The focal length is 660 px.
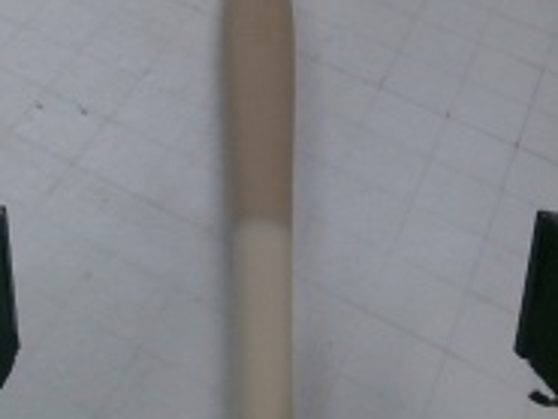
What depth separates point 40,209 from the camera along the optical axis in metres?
0.184

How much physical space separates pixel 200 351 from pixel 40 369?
0.041 meters

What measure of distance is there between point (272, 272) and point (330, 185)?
3.6 cm

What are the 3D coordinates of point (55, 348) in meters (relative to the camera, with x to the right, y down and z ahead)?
(-0.058, 0.036, 0.164)

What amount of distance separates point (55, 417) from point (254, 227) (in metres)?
0.074

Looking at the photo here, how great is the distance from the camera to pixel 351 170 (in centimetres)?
20.8

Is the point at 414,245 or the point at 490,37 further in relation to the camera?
the point at 490,37

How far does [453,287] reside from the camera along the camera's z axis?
193mm

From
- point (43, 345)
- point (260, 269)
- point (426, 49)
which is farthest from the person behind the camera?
point (426, 49)

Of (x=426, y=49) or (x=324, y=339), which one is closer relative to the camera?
(x=324, y=339)

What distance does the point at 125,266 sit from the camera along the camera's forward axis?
179mm

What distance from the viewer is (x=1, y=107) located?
200mm

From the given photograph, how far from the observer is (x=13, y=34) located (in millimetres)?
216

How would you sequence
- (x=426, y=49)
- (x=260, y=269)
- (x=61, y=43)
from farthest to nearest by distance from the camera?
(x=426, y=49) → (x=61, y=43) → (x=260, y=269)

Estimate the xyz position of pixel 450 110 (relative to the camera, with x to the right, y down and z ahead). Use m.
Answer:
(0.057, -0.033, 0.228)

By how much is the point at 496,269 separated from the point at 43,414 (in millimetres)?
132

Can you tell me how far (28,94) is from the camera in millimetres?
204

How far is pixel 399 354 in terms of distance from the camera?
0.180 metres

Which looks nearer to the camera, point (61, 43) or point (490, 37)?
point (61, 43)

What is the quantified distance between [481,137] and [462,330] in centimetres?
7.0

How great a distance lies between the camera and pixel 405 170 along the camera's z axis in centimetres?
21.2

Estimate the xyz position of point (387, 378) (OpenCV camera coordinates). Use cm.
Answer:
(2.8, 4.4, 17.6)
